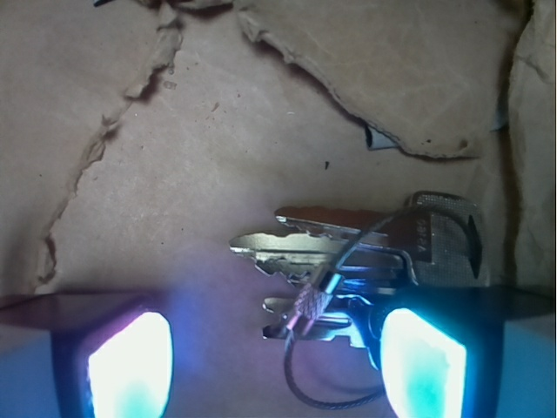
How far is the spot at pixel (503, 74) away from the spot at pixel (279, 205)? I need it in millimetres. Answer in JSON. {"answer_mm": 76}
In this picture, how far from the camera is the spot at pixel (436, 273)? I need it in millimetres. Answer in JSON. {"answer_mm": 68}
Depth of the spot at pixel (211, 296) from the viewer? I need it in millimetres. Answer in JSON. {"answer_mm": 67}
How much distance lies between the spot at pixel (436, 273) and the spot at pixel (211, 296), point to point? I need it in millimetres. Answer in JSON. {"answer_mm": 55}
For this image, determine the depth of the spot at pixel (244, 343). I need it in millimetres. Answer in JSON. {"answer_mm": 67}
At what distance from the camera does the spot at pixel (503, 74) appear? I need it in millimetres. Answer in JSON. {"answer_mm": 76}
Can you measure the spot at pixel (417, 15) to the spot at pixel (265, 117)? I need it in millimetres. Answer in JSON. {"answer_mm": 53}
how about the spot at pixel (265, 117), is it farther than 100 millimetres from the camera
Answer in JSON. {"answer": false}
